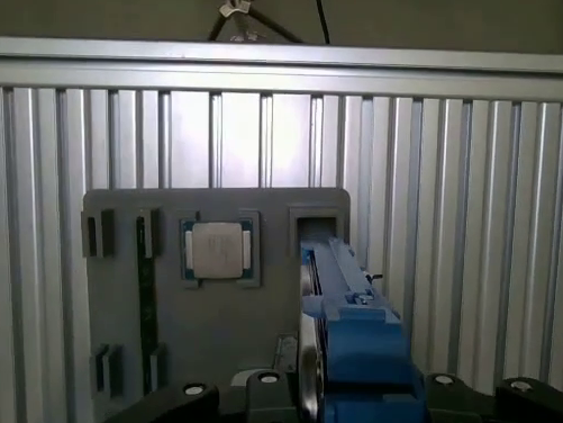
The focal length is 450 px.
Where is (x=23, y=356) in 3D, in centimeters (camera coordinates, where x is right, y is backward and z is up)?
(-21.1, -36.9, -11.8)

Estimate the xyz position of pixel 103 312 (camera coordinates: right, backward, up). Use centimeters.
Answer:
(-14.0, -35.4, -7.9)

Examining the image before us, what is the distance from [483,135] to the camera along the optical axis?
34.4cm

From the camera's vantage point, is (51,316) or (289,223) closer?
(289,223)

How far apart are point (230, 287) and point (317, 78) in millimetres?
175

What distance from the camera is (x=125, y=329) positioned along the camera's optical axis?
35.5 centimetres

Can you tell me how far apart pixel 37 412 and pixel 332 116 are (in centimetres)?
34.0

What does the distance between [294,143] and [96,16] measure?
37.30 inches

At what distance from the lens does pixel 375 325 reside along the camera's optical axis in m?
0.11

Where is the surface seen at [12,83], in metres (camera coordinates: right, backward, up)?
(-0.204, -0.346, 0.097)

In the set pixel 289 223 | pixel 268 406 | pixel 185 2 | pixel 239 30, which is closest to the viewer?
pixel 268 406

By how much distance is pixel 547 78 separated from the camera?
1.121 feet

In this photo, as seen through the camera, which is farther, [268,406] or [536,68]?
[536,68]

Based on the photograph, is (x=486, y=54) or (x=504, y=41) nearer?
(x=486, y=54)

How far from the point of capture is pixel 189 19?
3.492ft

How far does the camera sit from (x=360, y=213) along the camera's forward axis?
35.2cm

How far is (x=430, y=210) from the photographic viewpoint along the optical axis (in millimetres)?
349

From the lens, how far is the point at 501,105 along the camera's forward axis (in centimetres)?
34.2

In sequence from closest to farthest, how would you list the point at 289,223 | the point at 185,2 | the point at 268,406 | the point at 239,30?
the point at 268,406, the point at 289,223, the point at 239,30, the point at 185,2

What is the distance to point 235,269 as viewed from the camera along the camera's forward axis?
335 mm

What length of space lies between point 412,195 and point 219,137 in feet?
0.52

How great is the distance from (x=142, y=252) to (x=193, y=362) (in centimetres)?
10.2

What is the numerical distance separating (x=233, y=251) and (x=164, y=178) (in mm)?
80
